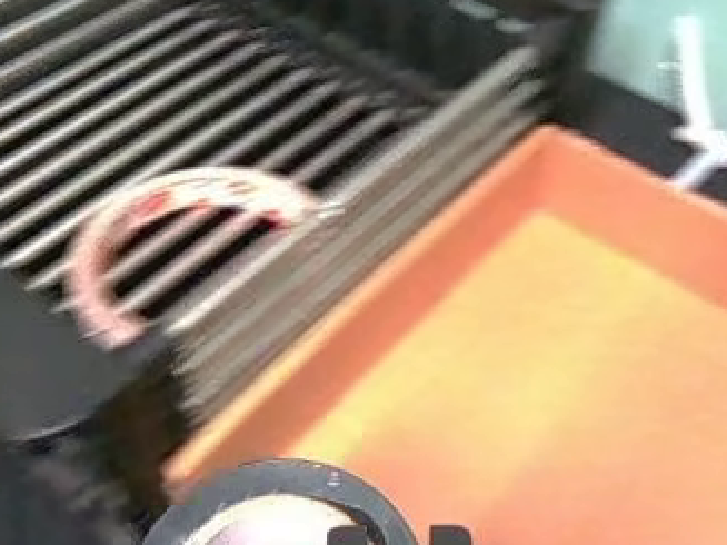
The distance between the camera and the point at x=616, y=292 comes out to 32.9 cm.
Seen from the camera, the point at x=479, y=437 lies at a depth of 28.4 cm.
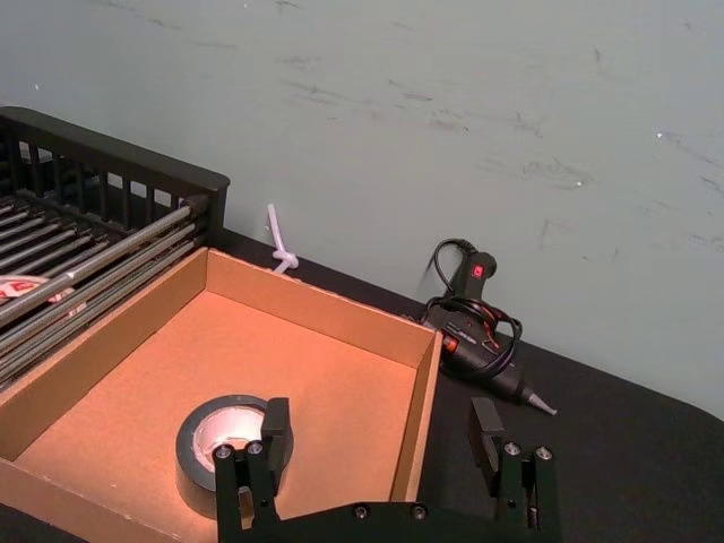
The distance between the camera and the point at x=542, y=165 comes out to 35.9 cm.
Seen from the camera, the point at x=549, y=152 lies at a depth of 35.3 cm.
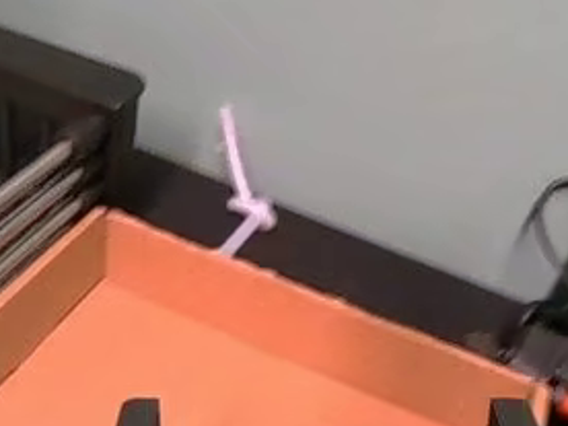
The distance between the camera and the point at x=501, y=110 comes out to 37.0 cm.
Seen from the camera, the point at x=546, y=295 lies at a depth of 41.0 cm.
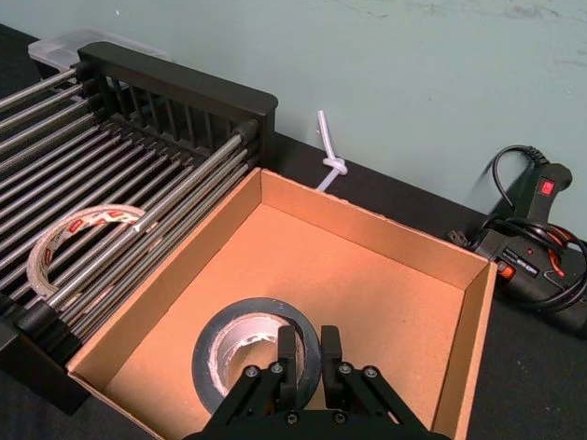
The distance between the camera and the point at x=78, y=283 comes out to 18.9 cm.
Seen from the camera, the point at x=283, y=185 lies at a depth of 31.0 cm.
